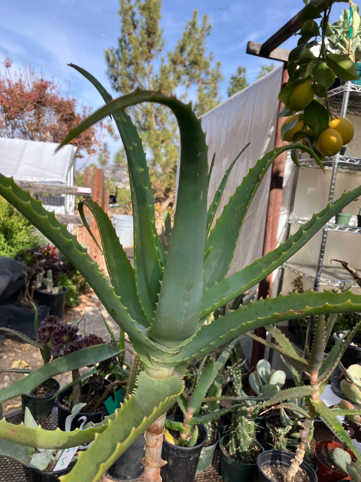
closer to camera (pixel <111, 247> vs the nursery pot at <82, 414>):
pixel <111, 247>
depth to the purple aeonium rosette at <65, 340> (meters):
1.30
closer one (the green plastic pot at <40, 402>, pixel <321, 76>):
pixel <321, 76>
